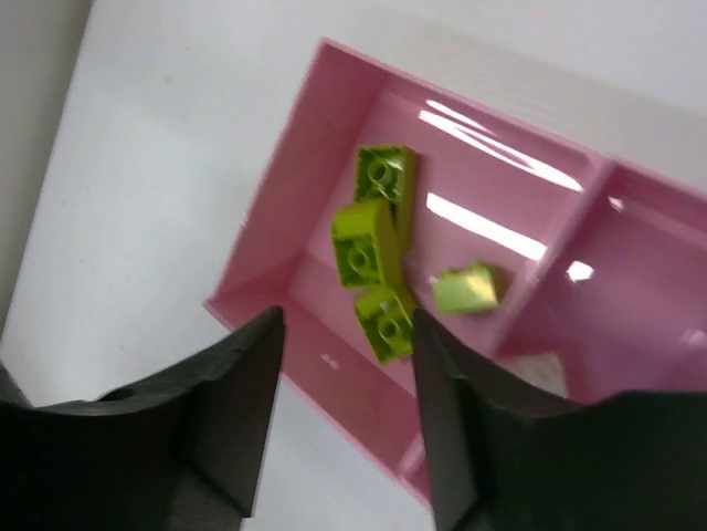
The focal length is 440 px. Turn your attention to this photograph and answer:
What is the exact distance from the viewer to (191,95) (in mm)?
373

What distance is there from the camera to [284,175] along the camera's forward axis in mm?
251

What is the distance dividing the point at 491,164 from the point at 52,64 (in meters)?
0.48

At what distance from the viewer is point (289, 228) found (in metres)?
0.28

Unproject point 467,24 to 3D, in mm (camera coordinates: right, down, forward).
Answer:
(62, -142, 257)

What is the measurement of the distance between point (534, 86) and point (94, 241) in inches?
17.06

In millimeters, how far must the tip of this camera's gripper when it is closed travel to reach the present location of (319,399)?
94

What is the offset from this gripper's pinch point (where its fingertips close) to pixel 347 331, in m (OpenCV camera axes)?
(-0.005, 0.028, 0.146)

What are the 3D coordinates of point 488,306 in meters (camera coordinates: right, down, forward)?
(0.063, 0.022, 0.217)

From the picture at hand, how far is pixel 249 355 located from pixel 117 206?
395 millimetres

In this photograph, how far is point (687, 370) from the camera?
0.641 ft

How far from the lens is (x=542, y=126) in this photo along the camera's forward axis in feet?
0.78

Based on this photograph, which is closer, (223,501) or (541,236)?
(223,501)

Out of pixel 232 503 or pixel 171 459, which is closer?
pixel 171 459

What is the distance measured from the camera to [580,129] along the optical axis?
228mm

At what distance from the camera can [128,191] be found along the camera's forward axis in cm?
41.7

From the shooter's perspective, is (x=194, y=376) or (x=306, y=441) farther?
(x=306, y=441)

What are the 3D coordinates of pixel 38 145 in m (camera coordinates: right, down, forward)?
(-0.370, -0.133, 0.487)

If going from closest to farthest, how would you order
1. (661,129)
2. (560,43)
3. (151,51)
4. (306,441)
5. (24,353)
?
(661,129), (560,43), (306,441), (151,51), (24,353)

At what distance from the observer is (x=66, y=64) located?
1.539 feet

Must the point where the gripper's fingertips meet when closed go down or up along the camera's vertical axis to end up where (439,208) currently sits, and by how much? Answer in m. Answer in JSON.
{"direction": "up", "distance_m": 0.052}

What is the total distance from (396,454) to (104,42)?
0.48 meters

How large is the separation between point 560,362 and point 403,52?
208mm

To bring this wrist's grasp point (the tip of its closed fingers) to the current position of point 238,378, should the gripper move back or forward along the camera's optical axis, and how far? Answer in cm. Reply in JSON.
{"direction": "back", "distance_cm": 5.3}

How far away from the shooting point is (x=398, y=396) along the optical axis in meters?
0.26

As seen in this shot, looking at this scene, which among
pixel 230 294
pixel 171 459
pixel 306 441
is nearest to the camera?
pixel 171 459

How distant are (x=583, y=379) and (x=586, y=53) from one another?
0.562ft
